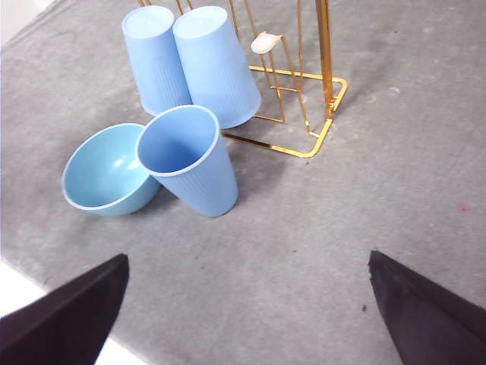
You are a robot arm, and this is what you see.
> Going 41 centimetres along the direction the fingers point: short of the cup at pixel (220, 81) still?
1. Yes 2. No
2.
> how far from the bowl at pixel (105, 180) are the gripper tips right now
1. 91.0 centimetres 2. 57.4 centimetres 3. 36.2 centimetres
3.
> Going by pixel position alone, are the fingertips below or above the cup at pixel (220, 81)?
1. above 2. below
2.
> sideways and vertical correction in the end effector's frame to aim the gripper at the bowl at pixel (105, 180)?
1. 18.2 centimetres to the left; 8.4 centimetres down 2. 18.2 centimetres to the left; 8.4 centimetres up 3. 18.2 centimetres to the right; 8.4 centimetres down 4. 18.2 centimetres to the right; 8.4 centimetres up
1.
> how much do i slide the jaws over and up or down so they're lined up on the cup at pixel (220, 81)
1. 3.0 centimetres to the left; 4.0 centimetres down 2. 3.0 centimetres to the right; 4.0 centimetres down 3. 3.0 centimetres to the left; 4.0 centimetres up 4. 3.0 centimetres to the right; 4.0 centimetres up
3.
